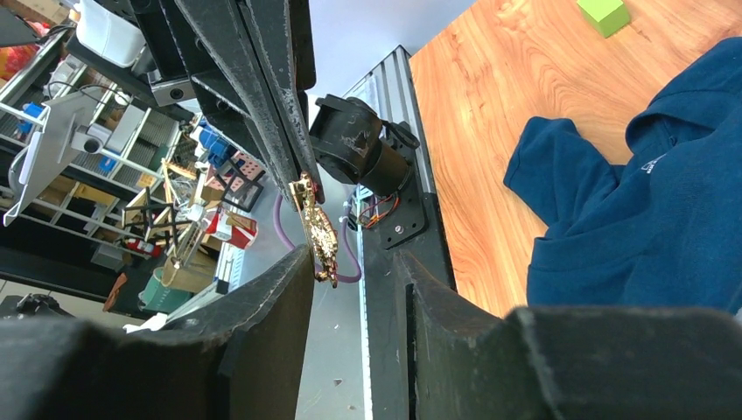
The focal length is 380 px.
Q1. How far must the arm move sideways so the gripper is aligned with the garment @ [640, 244] in millimetres?
A1. right by 164 mm

Q2. What is the forward (approach-axis) distance from the jaw tips to the garment @ [640, 244] in millimetres?
A2. around 40 mm

